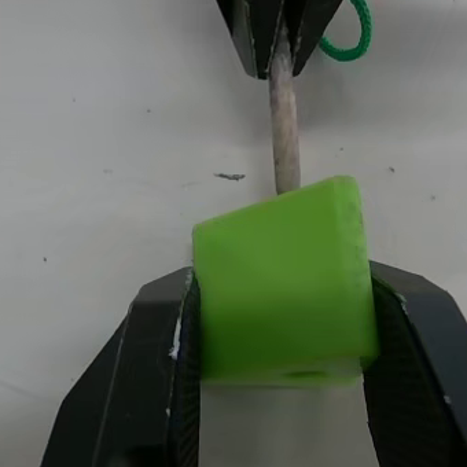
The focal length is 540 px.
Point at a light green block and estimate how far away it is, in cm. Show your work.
Pixel: (280, 263)
Edges: (201, 293), (370, 275)
Span in pixels = √((370 - 201)² + (293 - 275)²) = 170 px
Actual span ≈ 2.7 cm
Depth = focal length × actual span / span in pixels = 540 × 2.7 / 170 = 8.6 cm
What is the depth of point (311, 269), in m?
0.08
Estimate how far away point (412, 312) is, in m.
0.07
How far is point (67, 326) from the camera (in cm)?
9.9
